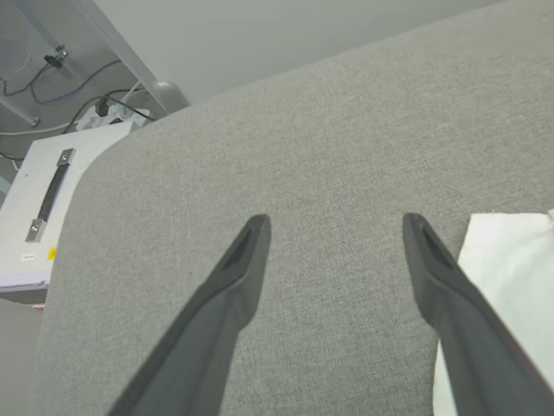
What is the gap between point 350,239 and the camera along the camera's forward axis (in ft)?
0.752

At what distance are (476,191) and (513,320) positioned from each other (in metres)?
0.086

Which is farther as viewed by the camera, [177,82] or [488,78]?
[177,82]

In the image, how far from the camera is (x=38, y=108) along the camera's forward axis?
3.933 ft

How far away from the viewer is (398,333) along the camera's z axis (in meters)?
0.193

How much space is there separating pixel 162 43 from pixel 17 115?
0.948m

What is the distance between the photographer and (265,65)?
1.926 feet

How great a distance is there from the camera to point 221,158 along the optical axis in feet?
1.022

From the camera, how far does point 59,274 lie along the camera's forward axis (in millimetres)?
333

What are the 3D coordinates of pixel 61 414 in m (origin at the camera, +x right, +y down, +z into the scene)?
(-0.155, 0.149, 0.257)

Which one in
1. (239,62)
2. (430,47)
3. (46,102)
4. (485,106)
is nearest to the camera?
(485,106)

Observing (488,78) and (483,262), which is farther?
(488,78)

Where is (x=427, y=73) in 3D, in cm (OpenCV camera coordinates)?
(13.3, -12.0, 28.0)

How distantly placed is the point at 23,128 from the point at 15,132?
1.14 inches

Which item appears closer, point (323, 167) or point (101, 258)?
point (323, 167)

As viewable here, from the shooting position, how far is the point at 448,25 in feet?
1.018

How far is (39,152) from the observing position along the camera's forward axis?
2.496 ft

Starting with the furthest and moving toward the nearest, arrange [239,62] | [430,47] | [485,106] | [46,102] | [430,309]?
[46,102]
[239,62]
[430,47]
[485,106]
[430,309]

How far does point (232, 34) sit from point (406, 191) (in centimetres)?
43.2

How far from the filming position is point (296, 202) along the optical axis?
258 mm

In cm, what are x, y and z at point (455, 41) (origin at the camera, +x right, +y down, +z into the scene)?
(16.8, -15.8, 29.2)

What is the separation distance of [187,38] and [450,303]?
0.580 m

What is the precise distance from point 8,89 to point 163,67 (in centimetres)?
112.1
